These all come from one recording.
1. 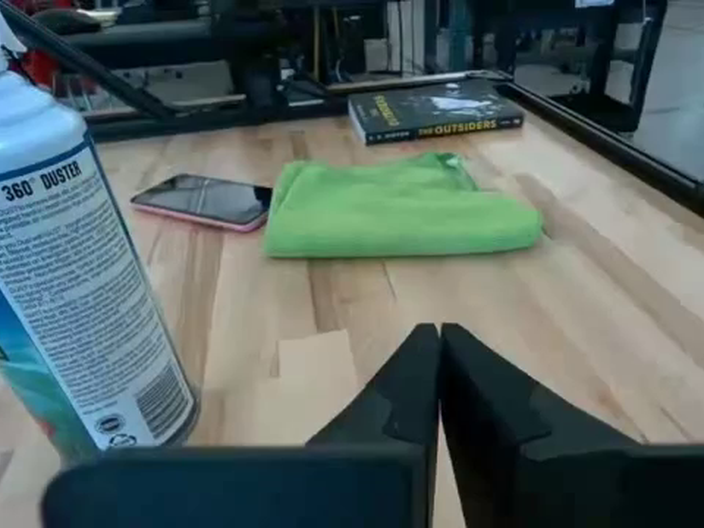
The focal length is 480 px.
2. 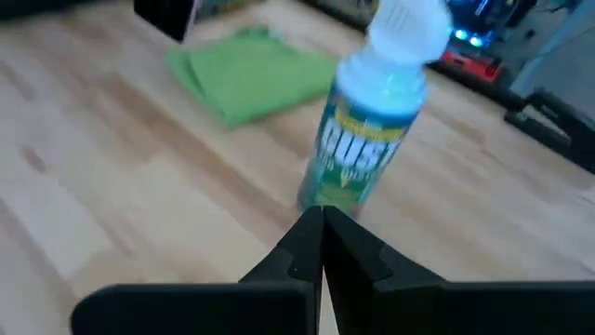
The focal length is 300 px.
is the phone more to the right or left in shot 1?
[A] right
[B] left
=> [B] left
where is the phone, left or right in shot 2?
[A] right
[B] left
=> [B] left
